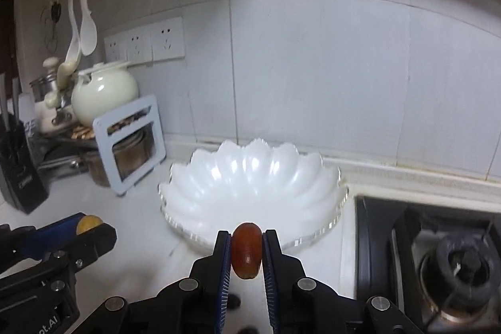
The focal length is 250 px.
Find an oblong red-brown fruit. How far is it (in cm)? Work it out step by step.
Pixel: (247, 235)
Edge pixels: (245, 279), (246, 222)
Apparent size = sqrt((246 - 245)^2 + (279 - 222)^2) = 57 px
Physical size ≈ 2.9 cm
Distance = focal length * physical size / apparent size = 250 * 2.9 / 57 = 12.7 cm
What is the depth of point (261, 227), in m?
0.37
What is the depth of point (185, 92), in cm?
51.4
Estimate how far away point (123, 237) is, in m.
0.36
